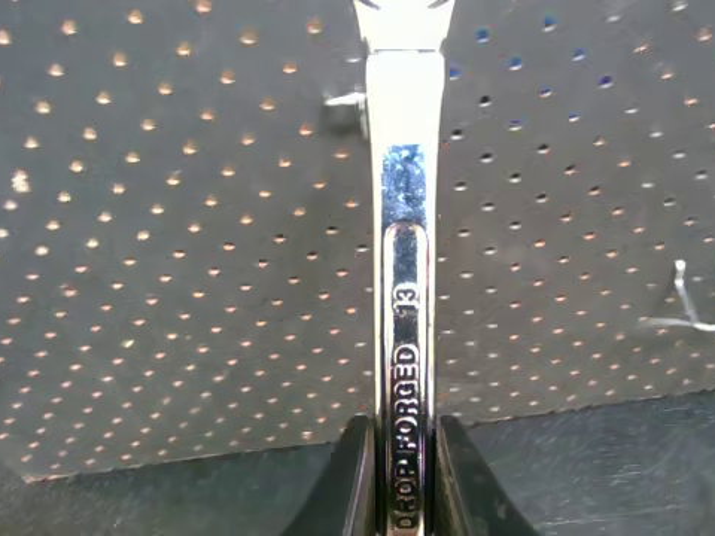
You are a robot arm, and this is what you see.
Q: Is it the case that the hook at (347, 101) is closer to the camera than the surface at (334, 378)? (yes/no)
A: yes
